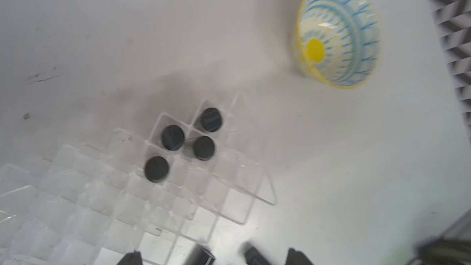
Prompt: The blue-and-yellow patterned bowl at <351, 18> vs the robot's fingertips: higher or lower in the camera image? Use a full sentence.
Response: In the camera image, the blue-and-yellow patterned bowl at <351, 18> appears higher than the robot's fingertips.

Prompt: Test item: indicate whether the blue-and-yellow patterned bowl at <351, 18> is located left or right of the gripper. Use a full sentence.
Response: The lateral correction needed for the blue-and-yellow patterned bowl at <351, 18> is to the right.

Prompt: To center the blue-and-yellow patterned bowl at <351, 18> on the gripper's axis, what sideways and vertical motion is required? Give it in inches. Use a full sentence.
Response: To line the gripper up with the blue-and-yellow patterned bowl at <351, 18> in its own frame, it should move 7.6 inches to the right and 3.1 inches up.

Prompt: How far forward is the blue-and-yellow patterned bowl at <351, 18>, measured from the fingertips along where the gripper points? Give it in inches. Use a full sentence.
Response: Measured along the approach axis, the fingertips are short of the blue-and-yellow patterned bowl at <351, 18> by 10.6 inches.

